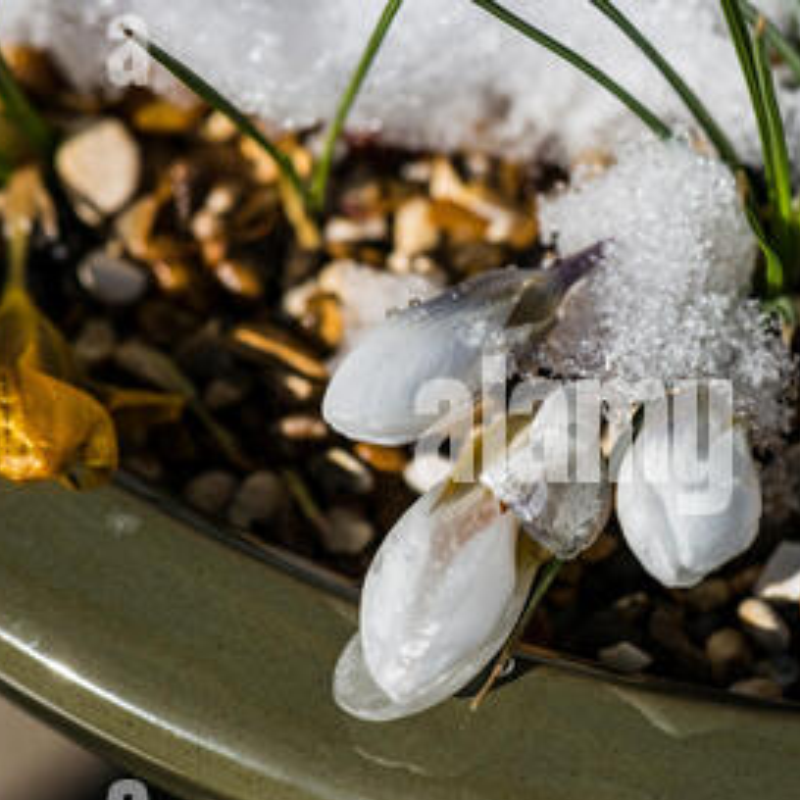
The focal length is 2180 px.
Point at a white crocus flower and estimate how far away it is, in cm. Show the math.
Position in the image: (442, 348)
Edges: (330, 425), (598, 248)
Size in the image = sqrt((598 - 330)^2 + (425 - 248)^2) = 321 px
True size: about 3.5 cm
Distance = focal length * true size / size in the image = 2180 * 3.5 / 321 = 23.8 cm
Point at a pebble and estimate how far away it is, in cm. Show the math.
Position in the image: (101, 166)
Edges: (98, 122), (101, 213)
Size in the image = sqrt((101 - 98)^2 + (213 - 122)^2) = 91 px
True size: about 1.3 cm
Distance = focal length * true size / size in the image = 2180 * 1.3 / 91 = 31.1 cm
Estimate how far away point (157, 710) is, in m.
0.236
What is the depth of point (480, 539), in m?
0.235
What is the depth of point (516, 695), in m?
0.239
